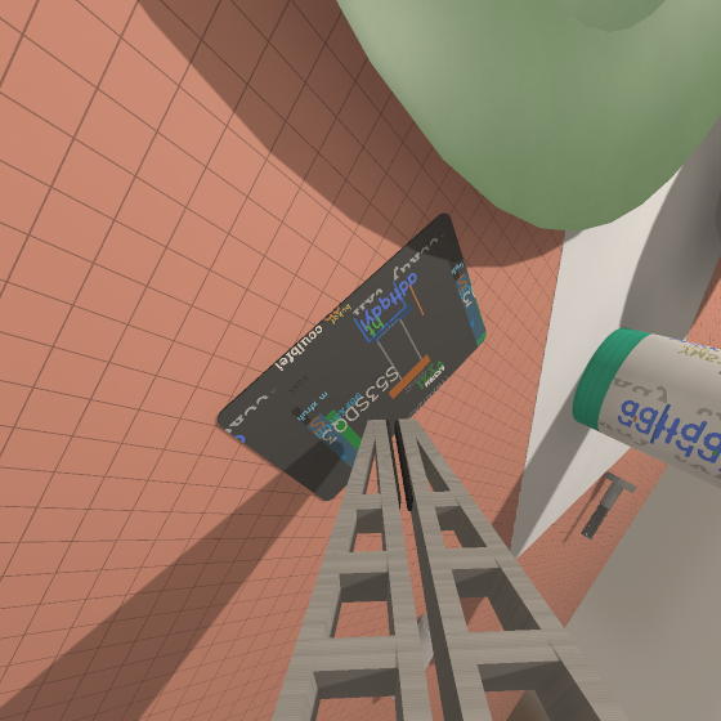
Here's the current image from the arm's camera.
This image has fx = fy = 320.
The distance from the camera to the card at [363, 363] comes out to 4 inches.
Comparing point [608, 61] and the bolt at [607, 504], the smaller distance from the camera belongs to point [608, 61].
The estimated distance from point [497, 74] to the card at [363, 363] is 3 inches.
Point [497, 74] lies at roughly 3 inches from the camera.
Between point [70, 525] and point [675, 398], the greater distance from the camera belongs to point [675, 398].
